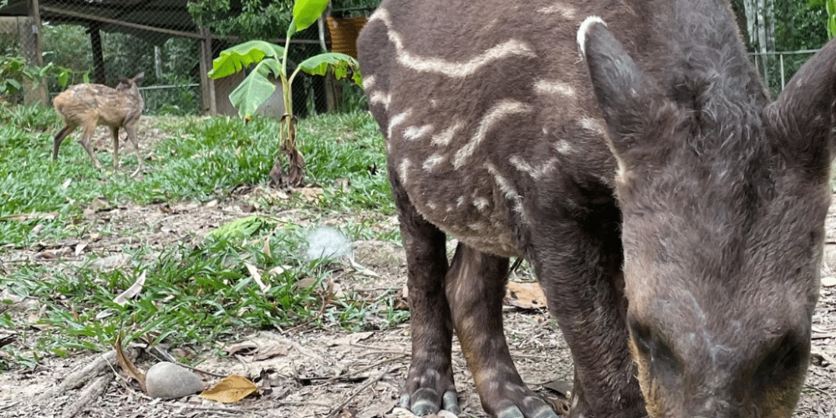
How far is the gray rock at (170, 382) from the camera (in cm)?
337.9
